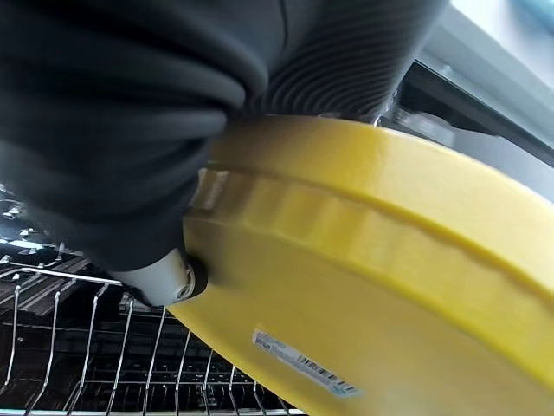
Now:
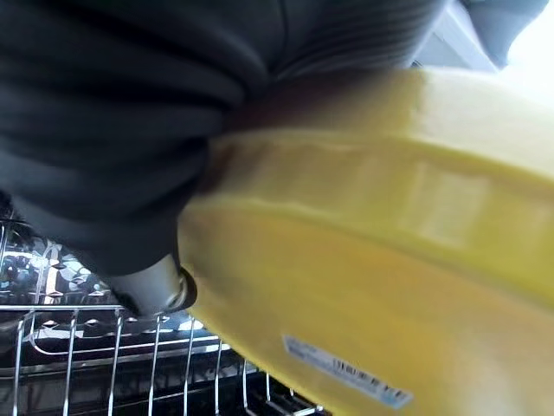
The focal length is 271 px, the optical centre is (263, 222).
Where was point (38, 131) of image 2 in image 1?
on the gripper
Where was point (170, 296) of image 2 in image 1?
on the gripper
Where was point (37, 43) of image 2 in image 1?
on the gripper
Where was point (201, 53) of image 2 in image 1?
on the gripper
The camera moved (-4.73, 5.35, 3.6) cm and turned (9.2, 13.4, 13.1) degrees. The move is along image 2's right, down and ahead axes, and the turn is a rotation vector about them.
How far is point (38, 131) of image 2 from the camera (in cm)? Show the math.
In image 1: it moves with the camera, so can't triangulate
Estimated depth: about 4.7 cm
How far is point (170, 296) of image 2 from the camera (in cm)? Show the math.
In image 1: it moves with the camera, so can't triangulate
Estimated depth: about 9.6 cm
